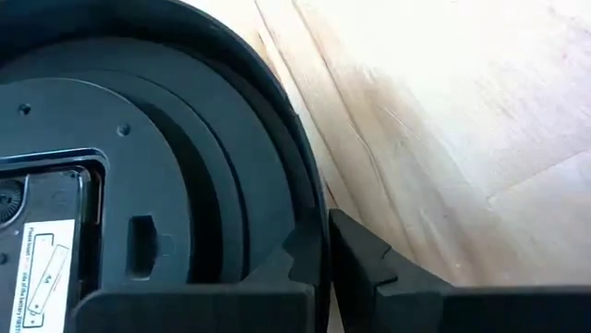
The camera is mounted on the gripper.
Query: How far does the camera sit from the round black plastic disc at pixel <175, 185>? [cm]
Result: Roughly 10.1 centimeters.
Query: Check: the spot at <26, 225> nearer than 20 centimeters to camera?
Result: Yes.
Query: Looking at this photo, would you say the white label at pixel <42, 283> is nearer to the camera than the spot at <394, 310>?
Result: No.
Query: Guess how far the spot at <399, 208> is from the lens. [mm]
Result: Roughly 102 millimeters.
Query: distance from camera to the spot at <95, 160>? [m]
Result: Roughly 0.106 meters.
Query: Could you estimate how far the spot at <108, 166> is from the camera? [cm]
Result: Roughly 10.4 centimeters.
